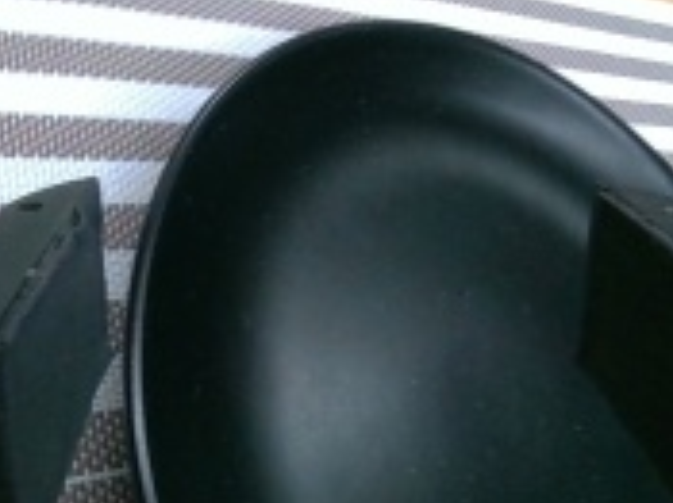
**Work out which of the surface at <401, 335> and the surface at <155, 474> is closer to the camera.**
surface at <155, 474>

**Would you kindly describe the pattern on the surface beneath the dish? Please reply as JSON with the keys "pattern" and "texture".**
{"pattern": "stripes", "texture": "woven"}

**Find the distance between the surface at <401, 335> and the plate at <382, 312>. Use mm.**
7

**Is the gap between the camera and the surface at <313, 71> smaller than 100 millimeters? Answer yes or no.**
no

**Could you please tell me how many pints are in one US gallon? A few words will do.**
Eight pints

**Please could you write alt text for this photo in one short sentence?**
A robot gripper's dark jaws are positioned around the edge of a black dish on a striped woven mat.

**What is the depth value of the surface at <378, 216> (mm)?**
216

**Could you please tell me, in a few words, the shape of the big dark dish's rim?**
Rounded, like a circle or oval

